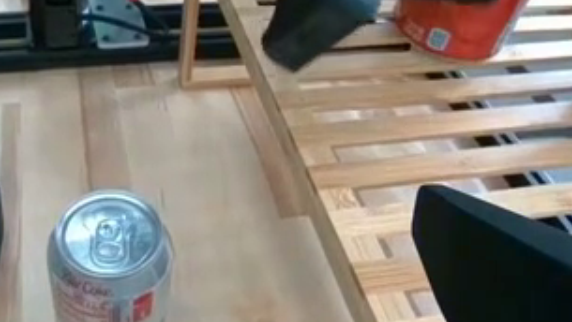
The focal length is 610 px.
[request] Please give distance of pixel column 180, row 102 from pixel column 177, row 75.
A) 15.4 centimeters B) 7.7 centimeters C) 3.8 centimeters
[reply] C
[request] Is the camera more than 24 centimeters away from pixel column 501, row 154?
A) Yes B) No
[reply] A
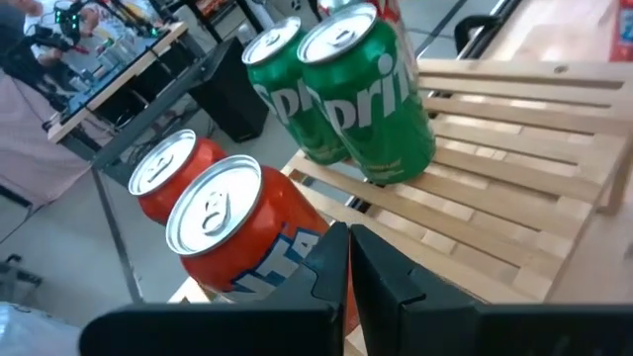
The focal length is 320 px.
[request] Please give distance of pixel column 600, row 71 from pixel column 368, row 137.
A) 8.5 centimeters B) 83.6 centimeters C) 18.2 centimeters D) 39.0 centimeters
[reply] C
[request] Is the camera more than 34 centimeters away from the Sprite cans at column 371, row 94?
A) Yes B) No
[reply] B
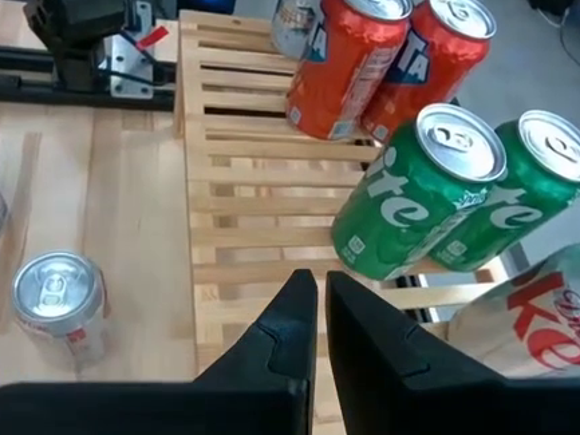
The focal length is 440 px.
[request] Please give distance of pixel column 276, row 205 from pixel column 294, row 343.
A) 13.4 centimeters B) 26.6 centimeters C) 18.9 centimeters
[reply] B
[request] Is the camera more than 16 centimeters away from pixel column 440, row 102?
A) No B) Yes
[reply] B
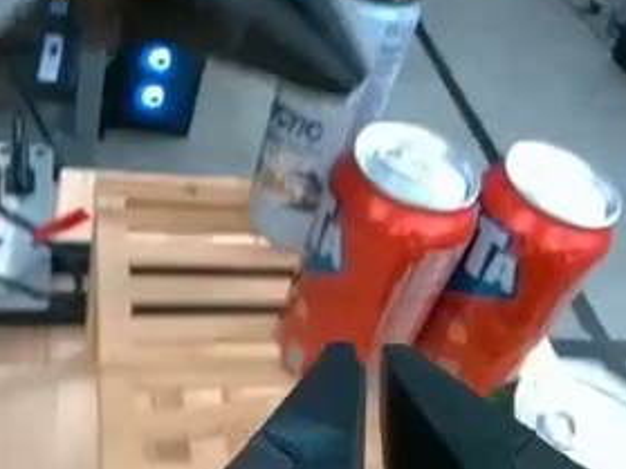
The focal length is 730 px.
[request] Please give distance of the tall silver can at column 301, row 146 from pixel column 176, row 277.
A) 22.3 centimeters B) 9.5 centimeters C) 6.2 centimeters D) 14.6 centimeters
[reply] B
[request] Is the camera more than 30 centimeters away from the tall silver can at column 301, row 146?
A) No B) Yes
[reply] B
